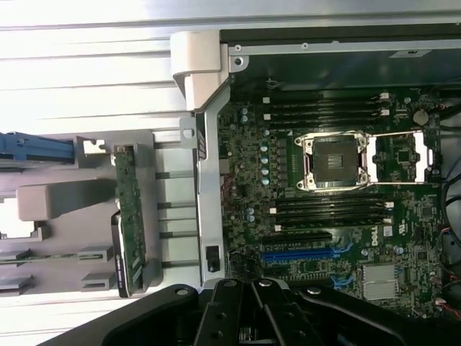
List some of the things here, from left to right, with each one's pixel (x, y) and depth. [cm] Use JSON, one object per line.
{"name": "blue plastic part", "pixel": [18, 146], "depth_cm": 23.7}
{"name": "green memory module", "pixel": [127, 228], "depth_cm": 30.3}
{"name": "blue plastic part", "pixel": [328, 252], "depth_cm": 35.9}
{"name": "blue plastic part", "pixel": [338, 282], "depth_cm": 35.7}
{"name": "green computer motherboard", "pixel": [341, 190], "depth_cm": 36.2}

